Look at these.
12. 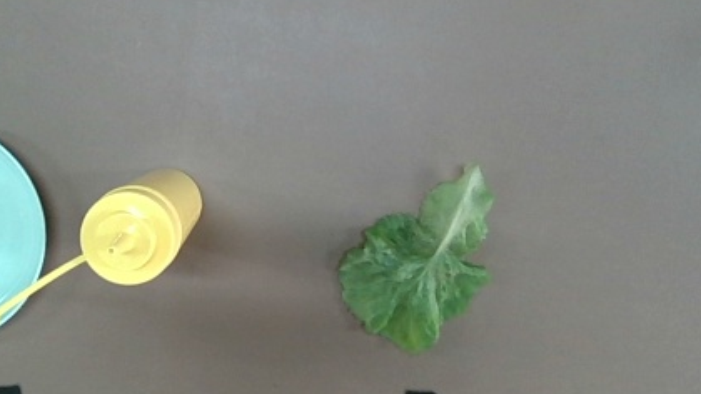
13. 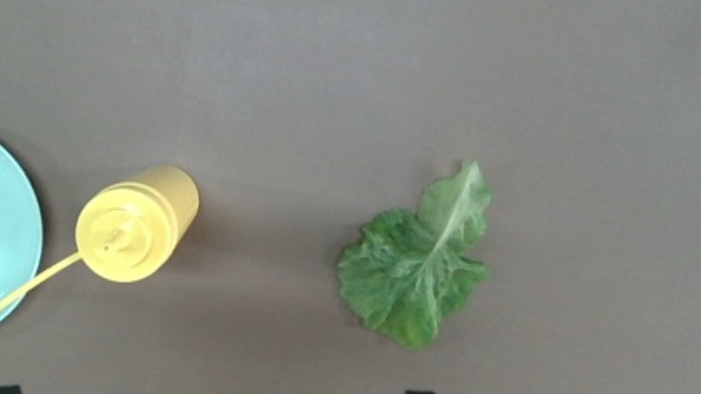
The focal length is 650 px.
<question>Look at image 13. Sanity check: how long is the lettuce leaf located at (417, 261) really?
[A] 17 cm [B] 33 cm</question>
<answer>[A]</answer>
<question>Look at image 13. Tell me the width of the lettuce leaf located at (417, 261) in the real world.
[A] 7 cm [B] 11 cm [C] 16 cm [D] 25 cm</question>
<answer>[B]</answer>
